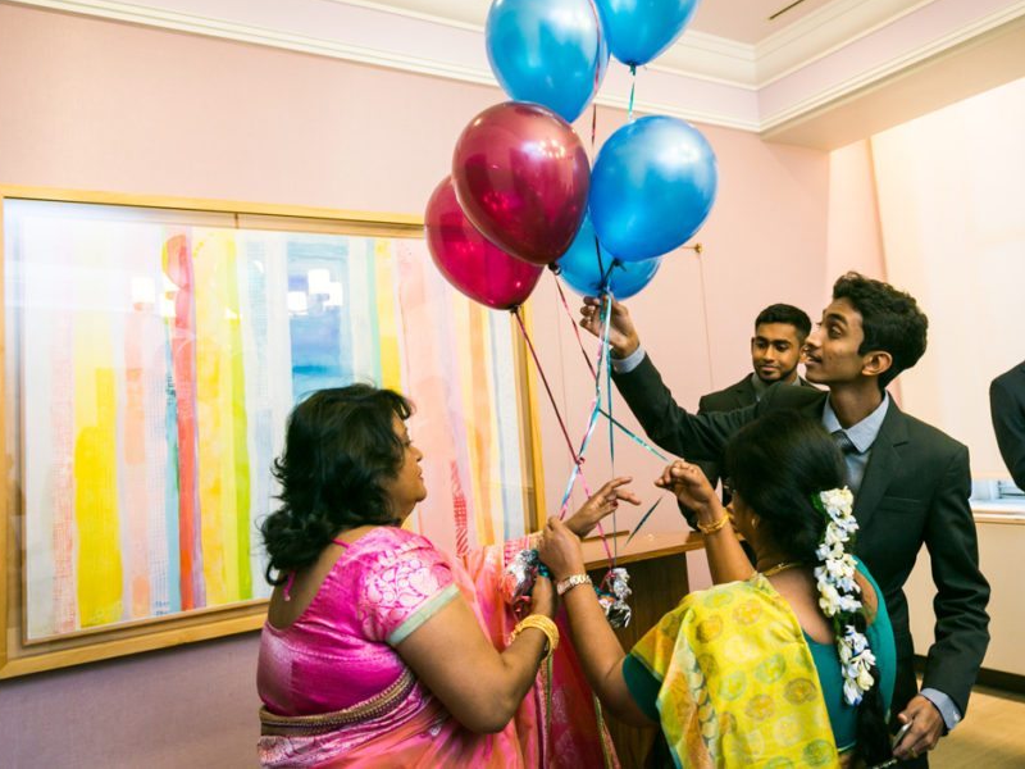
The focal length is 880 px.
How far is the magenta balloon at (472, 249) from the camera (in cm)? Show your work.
Edges: (427, 203), (526, 300)
Real size ≈ 29.4 cm
Apparent size = √((526 - 427)² + (300 - 203)²) = 139 px
Distance = focal length × real size / apparent size = 880 × 29.4 / 139 = 186.1 cm
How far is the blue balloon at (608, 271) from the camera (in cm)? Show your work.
Edges: (571, 244), (645, 288)
Real size ≈ 18.1 cm
Apparent size = √((645 - 571)² + (288 - 244)²) = 86 px
Distance = focal length × real size / apparent size = 880 × 18.1 / 86 = 185.2 cm
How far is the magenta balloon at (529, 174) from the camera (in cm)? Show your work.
Edges: (520, 102), (521, 260)
Real size ≈ 27.2 cm
Apparent size = √((521 - 520)² + (260 - 102)²) = 158 px
Distance = focal length × real size / apparent size = 880 × 27.2 / 158 = 151.5 cm
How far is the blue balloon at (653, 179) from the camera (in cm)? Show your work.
Edges: (651, 115), (651, 259)
Real size ≈ 27.4 cm
Apparent size = 259 - 115 = 144 px
Distance = focal length × real size / apparent size = 880 × 27.4 / 144 = 167.4 cm
